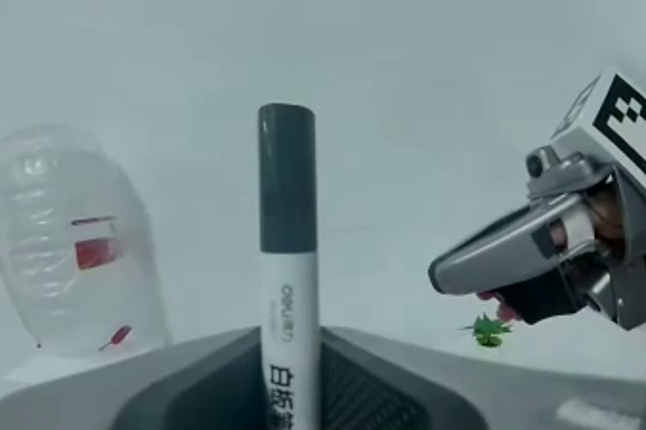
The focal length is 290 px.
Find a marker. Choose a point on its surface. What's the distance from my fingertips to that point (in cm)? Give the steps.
Where the fingertips would meet: pixel (304, 315), depth: about 11.0 cm
Marker: pixel (291, 346), depth: about 7.8 cm
Forward = object depth - fingertip depth = 7.8 - 11.0 = -3.2 cm
Right of the fingertips: about -0.6 cm
Down from the fingertips: about -0.5 cm
Distance = sqrt(forward^2 + right^2 + down^2) = sqrt((-3.2)^2 + (-0.6)^2 + (-0.5)^2) = 3.3 cm
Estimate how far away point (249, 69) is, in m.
0.701
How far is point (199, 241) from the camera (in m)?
0.689
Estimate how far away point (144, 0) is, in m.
0.728
